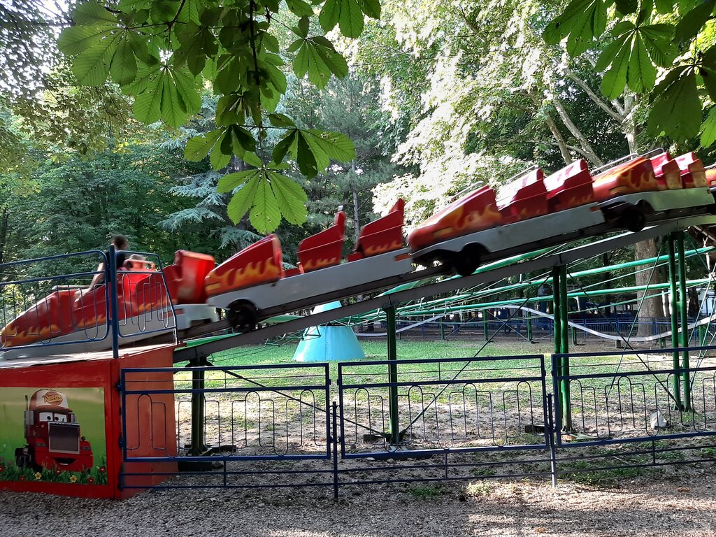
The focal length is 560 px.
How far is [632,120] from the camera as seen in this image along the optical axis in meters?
12.9

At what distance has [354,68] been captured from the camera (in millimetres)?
20141

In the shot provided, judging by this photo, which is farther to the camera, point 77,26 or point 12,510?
point 12,510

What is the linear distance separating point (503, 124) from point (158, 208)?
16212 mm

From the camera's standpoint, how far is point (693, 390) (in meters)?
10.3

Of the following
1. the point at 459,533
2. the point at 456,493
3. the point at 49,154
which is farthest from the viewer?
the point at 49,154

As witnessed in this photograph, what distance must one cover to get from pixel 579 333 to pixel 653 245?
607 centimetres

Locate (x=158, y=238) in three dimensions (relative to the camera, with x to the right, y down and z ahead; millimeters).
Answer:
(-9482, -1412, 26781)

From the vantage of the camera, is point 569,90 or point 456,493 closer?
point 456,493

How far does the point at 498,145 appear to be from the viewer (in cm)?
1681

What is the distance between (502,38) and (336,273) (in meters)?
9.96

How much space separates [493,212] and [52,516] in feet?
16.8

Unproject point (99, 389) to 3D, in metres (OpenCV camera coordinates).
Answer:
(-2.28, 1.07, 4.98)

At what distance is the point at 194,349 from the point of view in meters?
6.04

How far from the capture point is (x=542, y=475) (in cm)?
532

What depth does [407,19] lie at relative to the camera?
14875mm

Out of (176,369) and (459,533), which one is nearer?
(459,533)

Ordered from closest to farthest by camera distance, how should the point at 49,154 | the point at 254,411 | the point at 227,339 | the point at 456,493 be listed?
the point at 456,493 → the point at 227,339 → the point at 254,411 → the point at 49,154

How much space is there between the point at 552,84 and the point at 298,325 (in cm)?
965

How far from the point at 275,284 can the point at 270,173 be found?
4498mm

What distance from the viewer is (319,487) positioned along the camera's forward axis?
5328mm

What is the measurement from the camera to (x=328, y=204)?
27844 mm

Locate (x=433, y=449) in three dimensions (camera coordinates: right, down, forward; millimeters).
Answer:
(670, 1618, 5027)
